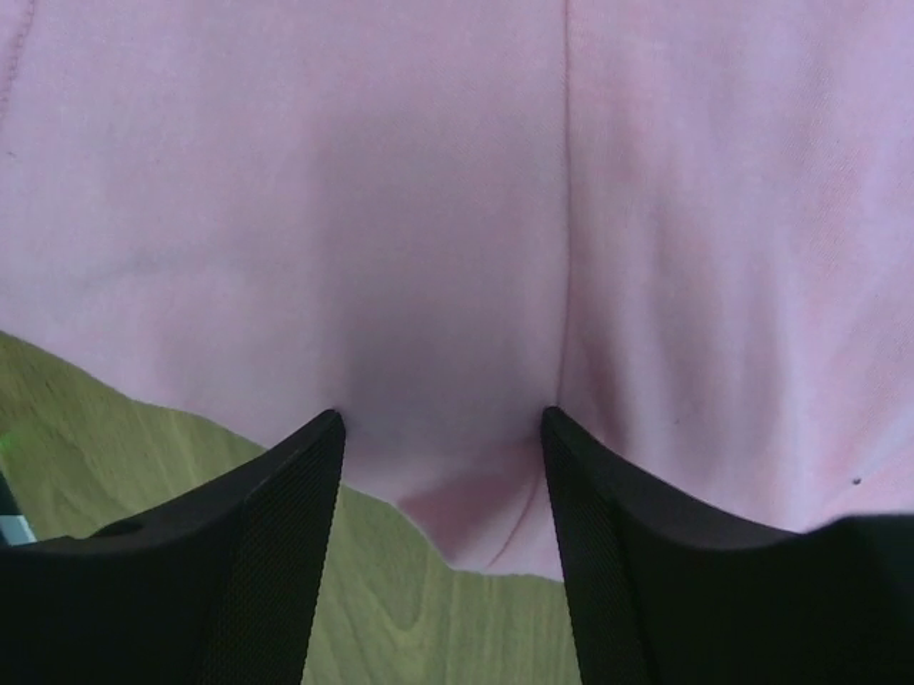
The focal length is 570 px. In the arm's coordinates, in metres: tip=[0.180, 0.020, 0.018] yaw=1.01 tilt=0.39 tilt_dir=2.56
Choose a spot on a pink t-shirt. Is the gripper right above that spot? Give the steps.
Pink t-shirt: at (436, 220)
Where the gripper would land: (440, 419)
Error right in the image ≈ 0.001 m
Error up in the image ≈ 0.054 m
Image right, in the arm's axes = (cos(yaw), sin(yaw)) = (cos(1.01), sin(1.01)) = (0.532, 0.847)
Image up, in the arm's axes = (-sin(yaw), cos(yaw)) = (-0.847, 0.532)
Move = error right × image right + error up × image up = 0.001 × (0.532, 0.847) + 0.054 × (-0.847, 0.532) = (-0.045, 0.030) m
Goal = tip + move = (0.180, 0.020) + (-0.045, 0.030) = (0.135, 0.050) m
Distance to move = √((-0.045)² + 0.030²) = 0.054 m
Lined up (within 0.02 m)? 0.054 ≥ 0.02, so no
